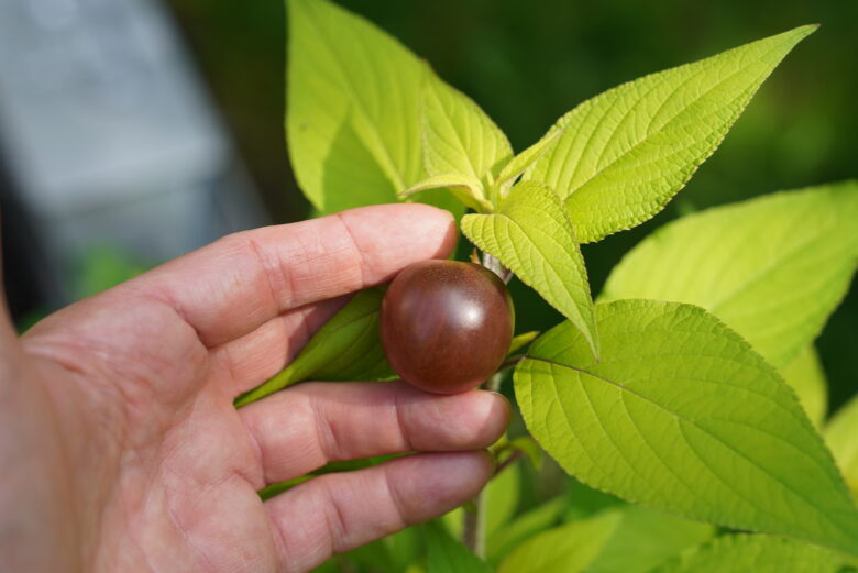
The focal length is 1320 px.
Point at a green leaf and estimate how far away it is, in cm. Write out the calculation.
Position in the image: (652, 135)
Edges: (564, 199), (813, 25)
Apparent size = sqrt((813 - 564)^2 + (199 - 25)^2) = 304 px
Actual size ≈ 6.2 cm
Distance from the camera = focal length * actual size / apparent size = 1320 * 6.2 / 304 = 26.9 cm
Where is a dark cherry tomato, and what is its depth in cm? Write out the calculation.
Position in the image: (446, 324)
Edges: (400, 375), (493, 273)
Apparent size = sqrt((493 - 400)^2 + (375 - 273)^2) = 138 px
Actual size ≈ 2.9 cm
Distance from the camera = focal length * actual size / apparent size = 1320 * 2.9 / 138 = 27.7 cm
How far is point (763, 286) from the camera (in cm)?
31.9
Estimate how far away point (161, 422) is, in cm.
29.5
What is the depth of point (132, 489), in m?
0.291
